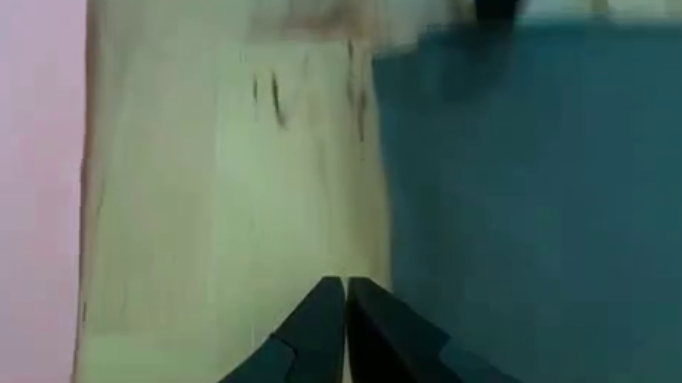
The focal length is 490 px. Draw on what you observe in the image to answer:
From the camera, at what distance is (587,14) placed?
15.2 cm

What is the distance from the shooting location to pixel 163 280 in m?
0.111

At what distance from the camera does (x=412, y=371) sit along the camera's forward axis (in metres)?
0.064

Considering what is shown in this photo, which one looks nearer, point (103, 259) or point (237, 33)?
point (103, 259)

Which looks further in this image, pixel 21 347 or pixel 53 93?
pixel 53 93

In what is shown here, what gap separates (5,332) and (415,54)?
12.6 cm

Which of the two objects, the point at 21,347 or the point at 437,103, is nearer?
the point at 21,347

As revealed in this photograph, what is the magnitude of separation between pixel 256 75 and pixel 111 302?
7.1 centimetres

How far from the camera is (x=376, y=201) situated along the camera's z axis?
12.4 cm

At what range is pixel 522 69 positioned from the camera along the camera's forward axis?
0.455 feet

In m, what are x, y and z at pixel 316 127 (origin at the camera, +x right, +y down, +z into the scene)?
(-0.007, -0.017, 0.131)

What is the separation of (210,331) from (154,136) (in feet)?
0.176

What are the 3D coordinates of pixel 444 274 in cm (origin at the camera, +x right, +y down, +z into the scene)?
(2.5, 2.0, 11.8)

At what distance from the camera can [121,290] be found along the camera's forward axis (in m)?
0.110

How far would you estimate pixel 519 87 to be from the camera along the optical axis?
0.448ft

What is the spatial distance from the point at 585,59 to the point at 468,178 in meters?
0.051

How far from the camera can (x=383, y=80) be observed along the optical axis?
5.40 inches

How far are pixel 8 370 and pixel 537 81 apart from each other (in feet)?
0.493

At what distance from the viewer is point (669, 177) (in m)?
0.130

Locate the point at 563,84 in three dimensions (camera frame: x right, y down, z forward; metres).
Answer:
(0.060, -0.029, 0.138)

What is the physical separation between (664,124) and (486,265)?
64 millimetres
